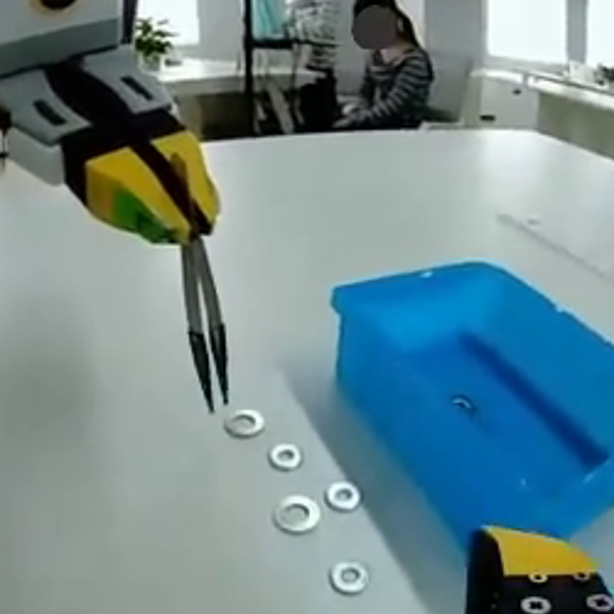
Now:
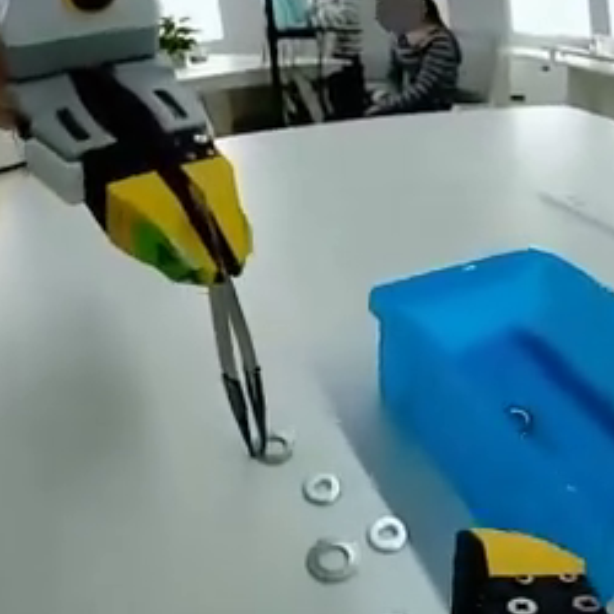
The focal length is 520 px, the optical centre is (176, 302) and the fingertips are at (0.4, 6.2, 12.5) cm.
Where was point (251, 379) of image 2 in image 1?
[215, 335]
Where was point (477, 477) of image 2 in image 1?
[424, 453]
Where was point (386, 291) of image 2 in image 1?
[347, 290]
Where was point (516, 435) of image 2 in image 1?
[460, 420]
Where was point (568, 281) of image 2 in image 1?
[514, 293]
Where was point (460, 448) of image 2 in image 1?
[409, 426]
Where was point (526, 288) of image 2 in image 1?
[476, 297]
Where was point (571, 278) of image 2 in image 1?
[517, 290]
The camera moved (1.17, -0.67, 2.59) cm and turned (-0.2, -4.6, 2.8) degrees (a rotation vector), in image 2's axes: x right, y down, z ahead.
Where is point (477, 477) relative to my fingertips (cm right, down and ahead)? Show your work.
In image 1: (424, 453)
Lens distortion: too large to triangulate
Estimated depth ~ 16.2 cm
Right of the camera ~ 11.2 cm
Down from the camera ~ 6.5 cm
From the fingertips = (right, down, depth) - fingertips = (11.2, 6.5, 16.2) - (0.4, 6.2, 12.5) = (10.8, 0.3, 3.7) cm
Between the fingers? no
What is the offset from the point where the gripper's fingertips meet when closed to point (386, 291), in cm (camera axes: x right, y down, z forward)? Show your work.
In image 1: (347, 290)
Lens distortion: small
Corrected for the turn = (347, 290) rotated by (0.2, 4.6, -2.8) degrees = (394, 278)
Shift in y = 278 - 291 = -13 px
Pixels from centre = 278 - 302 = -24 px
Depth = (focal length * move down - pixels from centre * move ahead) / shift = (520 * (-0.67) - (-24) * 2.59) / (-13) = (-348.4 - (-62.16)) / (-13) = -286.24 / (-13) = 22.0 cm
Right of the camera ~ 9.4 cm
Down from the camera ~ -0.5 cm
From the fingertips = (right, down, depth) - fingertips = (9.4, -0.5, 22.0) - (0.4, 6.2, 12.5) = (9.0, -6.7, 9.5) cm
Between the fingers? no
